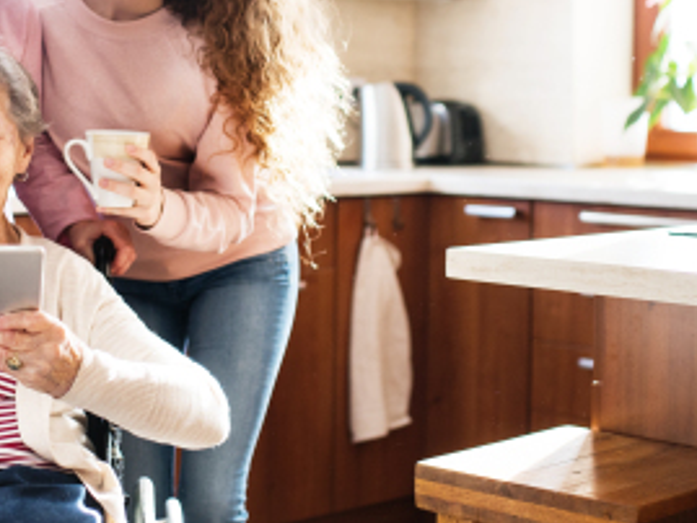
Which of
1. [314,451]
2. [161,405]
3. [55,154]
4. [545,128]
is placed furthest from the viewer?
[545,128]

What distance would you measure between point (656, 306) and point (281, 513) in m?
1.56

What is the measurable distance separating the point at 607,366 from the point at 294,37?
65cm

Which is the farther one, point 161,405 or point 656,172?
point 656,172

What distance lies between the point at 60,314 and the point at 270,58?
52 centimetres

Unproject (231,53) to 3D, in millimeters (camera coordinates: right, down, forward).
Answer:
(-164, -295, 1947)

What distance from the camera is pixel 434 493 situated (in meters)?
1.80

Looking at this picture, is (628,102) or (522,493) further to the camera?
(628,102)

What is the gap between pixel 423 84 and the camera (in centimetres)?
430

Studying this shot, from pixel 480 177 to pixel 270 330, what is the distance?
4.80 feet

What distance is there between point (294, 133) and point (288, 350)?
1.30 m

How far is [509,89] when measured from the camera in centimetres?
409

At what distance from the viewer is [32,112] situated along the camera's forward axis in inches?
66.2

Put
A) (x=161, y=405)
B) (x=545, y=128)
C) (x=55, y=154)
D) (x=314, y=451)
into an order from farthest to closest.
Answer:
1. (x=545, y=128)
2. (x=314, y=451)
3. (x=55, y=154)
4. (x=161, y=405)

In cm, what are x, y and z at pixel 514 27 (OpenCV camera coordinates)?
(48, -68, 406)

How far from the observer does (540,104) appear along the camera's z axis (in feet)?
13.2

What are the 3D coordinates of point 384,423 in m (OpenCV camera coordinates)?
(0.09, 0.40, 3.48)

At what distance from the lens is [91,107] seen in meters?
1.94

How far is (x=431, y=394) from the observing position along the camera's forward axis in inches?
142

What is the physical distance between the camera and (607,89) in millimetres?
4075

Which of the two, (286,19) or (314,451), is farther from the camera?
(314,451)

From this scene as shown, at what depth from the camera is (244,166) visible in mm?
1994

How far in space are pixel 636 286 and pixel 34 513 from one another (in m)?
0.72
